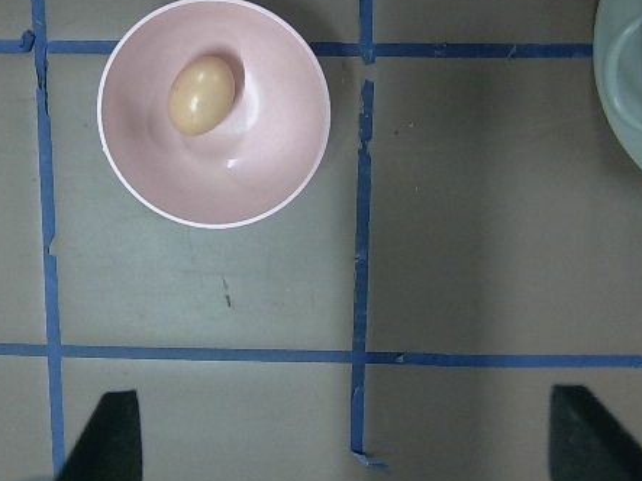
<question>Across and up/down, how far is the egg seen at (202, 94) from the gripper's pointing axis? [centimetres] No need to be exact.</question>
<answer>Move 7cm left and 7cm up.</answer>
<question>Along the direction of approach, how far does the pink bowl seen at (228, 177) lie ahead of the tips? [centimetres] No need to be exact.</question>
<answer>The pink bowl seen at (228, 177) is 32cm ahead.</answer>
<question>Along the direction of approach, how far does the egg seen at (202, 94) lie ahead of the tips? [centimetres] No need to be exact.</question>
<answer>The egg seen at (202, 94) is 30cm ahead.</answer>
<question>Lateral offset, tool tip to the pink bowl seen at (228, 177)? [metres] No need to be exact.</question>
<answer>0.06m left.</answer>
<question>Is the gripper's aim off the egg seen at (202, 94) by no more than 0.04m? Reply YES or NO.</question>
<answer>NO</answer>
